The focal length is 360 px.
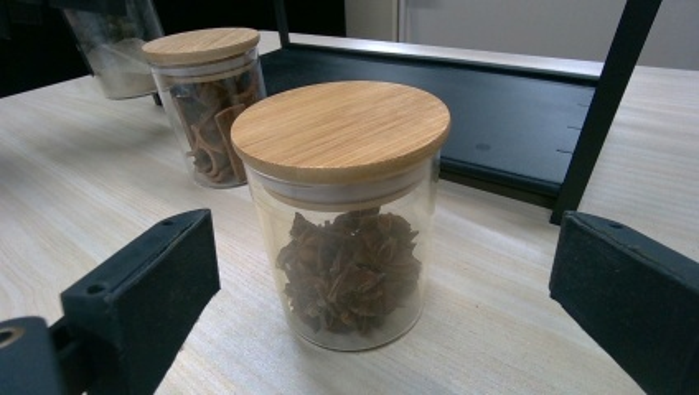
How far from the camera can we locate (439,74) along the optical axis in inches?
14.40

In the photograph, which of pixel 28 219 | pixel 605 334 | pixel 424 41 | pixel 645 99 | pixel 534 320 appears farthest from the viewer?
pixel 424 41

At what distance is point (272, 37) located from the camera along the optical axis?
2.063 feet

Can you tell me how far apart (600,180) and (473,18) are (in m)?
1.549

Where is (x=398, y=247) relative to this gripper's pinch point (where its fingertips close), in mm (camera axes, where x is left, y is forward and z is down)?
(-7, 1, 9)

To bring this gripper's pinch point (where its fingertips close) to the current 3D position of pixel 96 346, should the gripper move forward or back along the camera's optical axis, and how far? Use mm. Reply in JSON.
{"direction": "back", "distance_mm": 56}

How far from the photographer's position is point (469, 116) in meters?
0.283

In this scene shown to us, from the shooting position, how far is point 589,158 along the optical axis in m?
0.164

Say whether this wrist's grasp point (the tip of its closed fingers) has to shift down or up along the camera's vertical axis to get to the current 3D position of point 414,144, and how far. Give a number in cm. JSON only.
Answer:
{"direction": "up", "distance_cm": 2.1}

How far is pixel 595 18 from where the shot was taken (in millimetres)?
1290

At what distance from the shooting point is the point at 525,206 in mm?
203

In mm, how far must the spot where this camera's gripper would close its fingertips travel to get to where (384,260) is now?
14

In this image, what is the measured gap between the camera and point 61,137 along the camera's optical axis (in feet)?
1.072

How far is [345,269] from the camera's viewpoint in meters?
0.113

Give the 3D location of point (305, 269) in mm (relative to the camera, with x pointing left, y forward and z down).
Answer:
(14, 117, 23)

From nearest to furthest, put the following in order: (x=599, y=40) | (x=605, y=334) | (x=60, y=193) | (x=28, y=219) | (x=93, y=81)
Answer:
(x=605, y=334)
(x=28, y=219)
(x=60, y=193)
(x=93, y=81)
(x=599, y=40)

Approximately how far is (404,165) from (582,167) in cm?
12.3

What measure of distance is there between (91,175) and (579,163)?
0.316 metres

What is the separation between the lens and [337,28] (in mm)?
1593

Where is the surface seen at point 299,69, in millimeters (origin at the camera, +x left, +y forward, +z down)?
(57, 413, -148)

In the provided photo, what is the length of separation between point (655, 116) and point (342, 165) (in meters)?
0.326

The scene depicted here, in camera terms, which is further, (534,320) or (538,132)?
(538,132)

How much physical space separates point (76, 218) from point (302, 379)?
0.611 feet

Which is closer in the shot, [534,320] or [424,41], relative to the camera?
[534,320]

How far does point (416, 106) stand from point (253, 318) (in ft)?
0.364

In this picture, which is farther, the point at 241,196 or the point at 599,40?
the point at 599,40

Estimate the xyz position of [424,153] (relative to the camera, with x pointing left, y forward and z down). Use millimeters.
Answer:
(-20, 94, -12)
